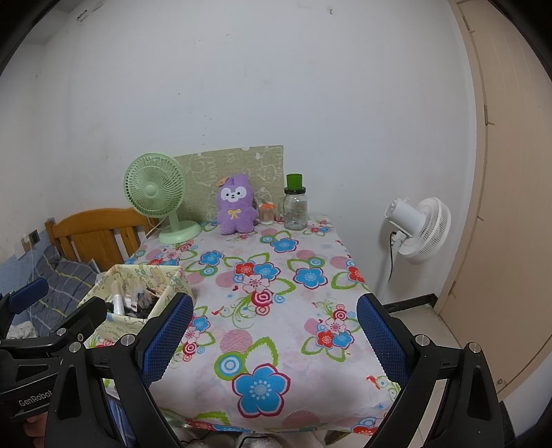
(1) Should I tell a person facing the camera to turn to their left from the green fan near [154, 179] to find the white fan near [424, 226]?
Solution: Yes
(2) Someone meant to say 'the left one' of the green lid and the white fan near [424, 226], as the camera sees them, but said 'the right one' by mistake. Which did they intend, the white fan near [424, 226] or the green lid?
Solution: The green lid
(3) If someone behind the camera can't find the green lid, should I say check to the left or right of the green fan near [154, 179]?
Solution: Right
